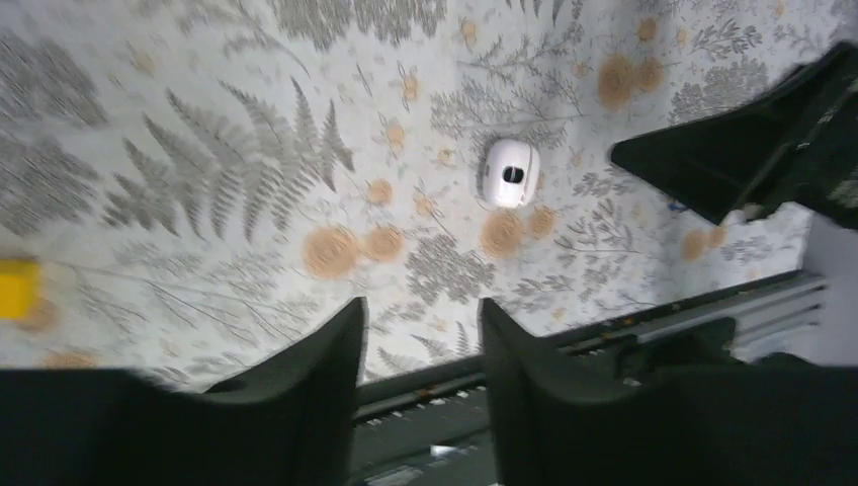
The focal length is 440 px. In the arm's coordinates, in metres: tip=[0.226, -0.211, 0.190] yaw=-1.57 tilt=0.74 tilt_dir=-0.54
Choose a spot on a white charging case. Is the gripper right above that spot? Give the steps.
White charging case: pixel (510, 171)
Where the gripper would land: (318, 216)
Offset right in the image: about 0.145 m
Offset up in the image: about 0.028 m
Image right, in the arm's axes = (cos(yaw), sin(yaw)) = (cos(-1.57), sin(-1.57)) = (0.001, -1.000)
Image up, in the arm's axes = (-sin(yaw), cos(yaw)) = (1.000, 0.001)
Move = offset right * image right + offset up * image up = 0.145 * (0.001, -1.000) + 0.028 * (1.000, 0.001) = (0.028, -0.145) m
Goal = tip + move = (0.226, -0.211) + (0.028, -0.145) = (0.254, -0.356) m
Length of the move = sqrt(0.028^2 + (-0.145)^2) = 0.148 m
Lined up (within 0.02 m)? 0.148 >= 0.02, so no
